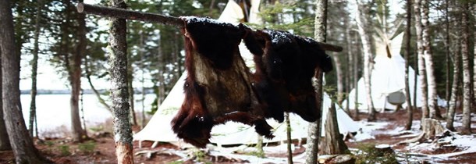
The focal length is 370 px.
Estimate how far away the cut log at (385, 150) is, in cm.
713.9
